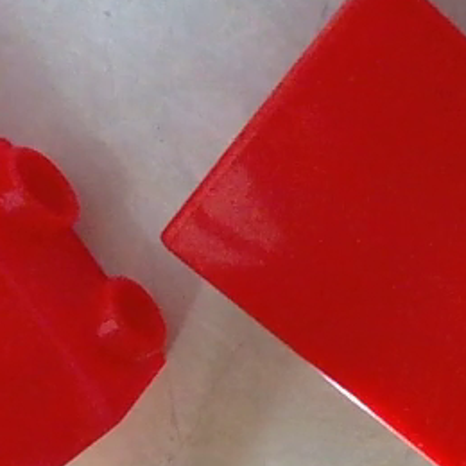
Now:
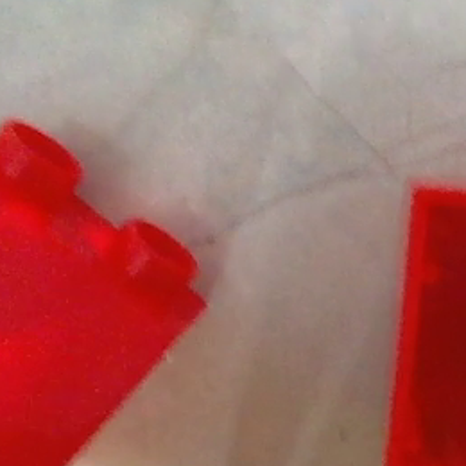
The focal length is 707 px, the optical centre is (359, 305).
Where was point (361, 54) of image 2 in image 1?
out of view
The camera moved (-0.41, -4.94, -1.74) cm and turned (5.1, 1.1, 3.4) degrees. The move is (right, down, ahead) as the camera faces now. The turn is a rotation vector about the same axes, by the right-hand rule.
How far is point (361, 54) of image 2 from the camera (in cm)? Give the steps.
In image 1: out of view, so can't triangulate
Depth by eye ≈ 7.9 cm
